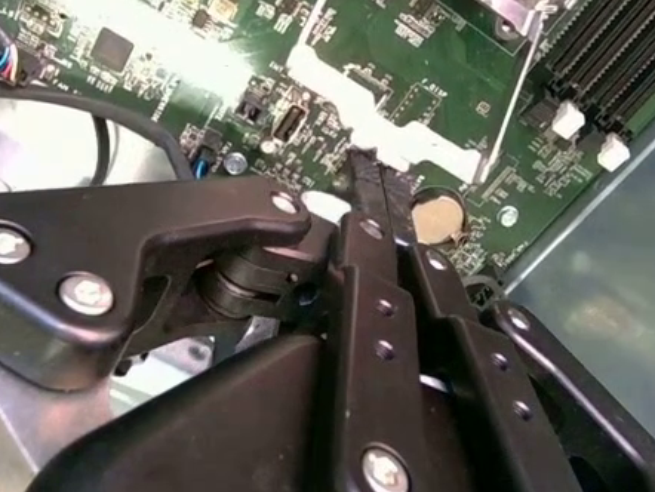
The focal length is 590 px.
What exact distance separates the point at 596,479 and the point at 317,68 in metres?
0.134

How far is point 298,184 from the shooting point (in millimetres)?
209

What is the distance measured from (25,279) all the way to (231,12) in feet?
0.431

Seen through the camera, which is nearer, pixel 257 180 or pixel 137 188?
pixel 137 188

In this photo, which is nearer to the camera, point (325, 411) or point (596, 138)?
point (325, 411)

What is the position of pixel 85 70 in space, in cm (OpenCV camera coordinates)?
(-7.8, -5.6, 18.5)

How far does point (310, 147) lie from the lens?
0.661 ft

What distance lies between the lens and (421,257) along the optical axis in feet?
0.416

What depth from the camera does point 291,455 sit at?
68 mm

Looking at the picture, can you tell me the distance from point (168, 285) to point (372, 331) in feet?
0.116

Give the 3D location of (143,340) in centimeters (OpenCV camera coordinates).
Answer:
(-3.0, 1.5, 9.6)

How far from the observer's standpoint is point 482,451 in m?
0.080

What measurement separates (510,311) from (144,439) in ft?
0.279

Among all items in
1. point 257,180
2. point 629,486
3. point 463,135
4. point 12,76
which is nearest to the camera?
point 629,486

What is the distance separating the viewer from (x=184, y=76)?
18.7cm

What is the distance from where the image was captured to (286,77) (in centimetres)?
18.8

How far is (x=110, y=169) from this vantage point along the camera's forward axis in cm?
21.9

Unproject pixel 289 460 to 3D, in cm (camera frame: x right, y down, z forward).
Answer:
(-0.4, 2.4, 6.7)

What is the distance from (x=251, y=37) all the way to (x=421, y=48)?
0.175ft

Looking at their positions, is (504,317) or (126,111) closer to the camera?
(504,317)

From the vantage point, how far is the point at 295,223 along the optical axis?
110 mm

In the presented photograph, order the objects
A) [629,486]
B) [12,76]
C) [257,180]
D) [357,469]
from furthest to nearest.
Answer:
[12,76] > [257,180] > [629,486] > [357,469]

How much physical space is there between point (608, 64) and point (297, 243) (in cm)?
13.1
